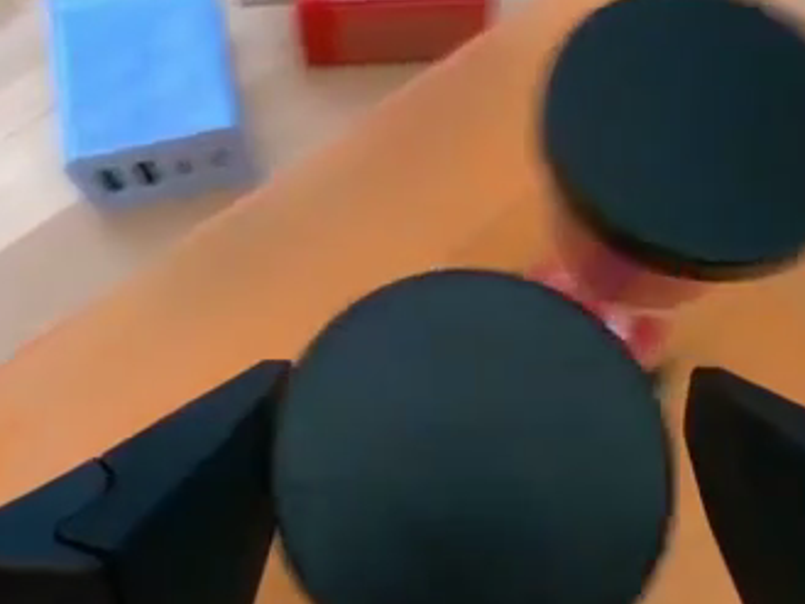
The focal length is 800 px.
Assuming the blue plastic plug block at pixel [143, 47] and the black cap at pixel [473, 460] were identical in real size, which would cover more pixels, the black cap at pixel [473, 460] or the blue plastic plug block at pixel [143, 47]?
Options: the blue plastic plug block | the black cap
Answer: the black cap
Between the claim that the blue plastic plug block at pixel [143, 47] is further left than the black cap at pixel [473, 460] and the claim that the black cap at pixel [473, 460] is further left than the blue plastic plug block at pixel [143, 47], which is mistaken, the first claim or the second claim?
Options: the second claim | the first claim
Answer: the second claim
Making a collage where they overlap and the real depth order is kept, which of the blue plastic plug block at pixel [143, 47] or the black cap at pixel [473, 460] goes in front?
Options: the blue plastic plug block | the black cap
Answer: the black cap
